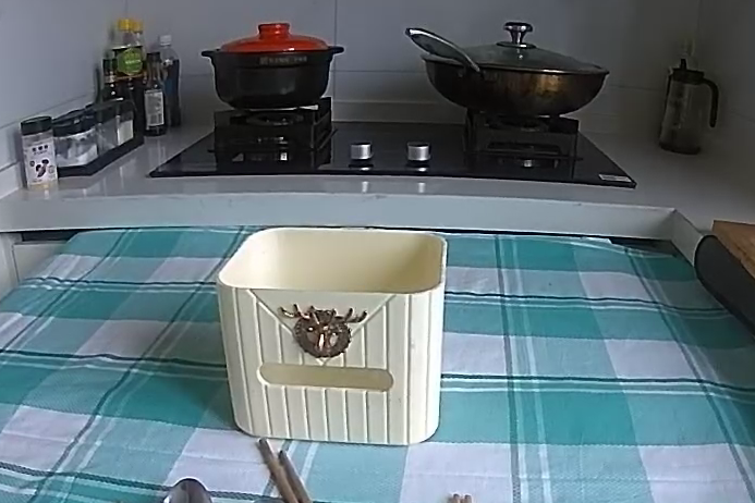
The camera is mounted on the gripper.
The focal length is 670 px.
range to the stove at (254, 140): 1067 mm.
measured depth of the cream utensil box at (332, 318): 445 mm.
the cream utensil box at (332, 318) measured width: 157 mm.
